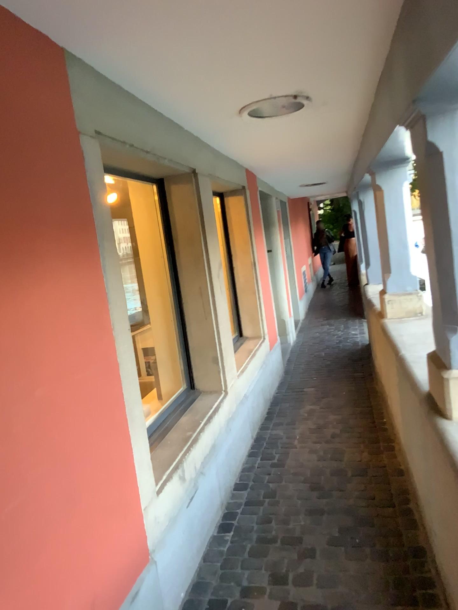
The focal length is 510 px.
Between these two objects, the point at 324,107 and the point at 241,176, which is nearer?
the point at 324,107

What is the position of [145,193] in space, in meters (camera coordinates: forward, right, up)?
(3.18, -0.52, 0.66)

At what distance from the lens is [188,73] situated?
6.57ft

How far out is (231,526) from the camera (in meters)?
2.53

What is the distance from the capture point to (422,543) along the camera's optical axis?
2.15 m

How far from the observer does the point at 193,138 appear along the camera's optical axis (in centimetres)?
311

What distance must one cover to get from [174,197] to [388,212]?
5.22ft

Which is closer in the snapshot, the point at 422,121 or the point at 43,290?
the point at 43,290

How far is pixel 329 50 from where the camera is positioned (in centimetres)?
196

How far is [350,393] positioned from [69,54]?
3.50 meters

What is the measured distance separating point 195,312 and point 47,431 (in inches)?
72.6

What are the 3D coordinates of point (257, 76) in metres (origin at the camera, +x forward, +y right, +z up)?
(2.12, 0.12, 0.93)

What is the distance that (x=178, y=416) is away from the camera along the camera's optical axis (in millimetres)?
2787

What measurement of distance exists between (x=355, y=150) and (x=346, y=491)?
8.66ft

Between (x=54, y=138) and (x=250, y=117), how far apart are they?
58.1 inches

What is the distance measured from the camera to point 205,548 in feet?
7.81

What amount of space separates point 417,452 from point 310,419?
179 cm

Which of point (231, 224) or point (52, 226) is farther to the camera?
point (231, 224)

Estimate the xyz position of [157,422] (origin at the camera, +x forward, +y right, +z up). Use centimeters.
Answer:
(269, -37, -66)

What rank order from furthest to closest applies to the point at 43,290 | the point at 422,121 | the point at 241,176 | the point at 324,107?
the point at 241,176 → the point at 324,107 → the point at 422,121 → the point at 43,290

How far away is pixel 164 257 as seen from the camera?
3.17 m

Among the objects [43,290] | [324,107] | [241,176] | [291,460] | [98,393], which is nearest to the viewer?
[43,290]

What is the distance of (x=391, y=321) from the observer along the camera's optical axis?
11.4 ft
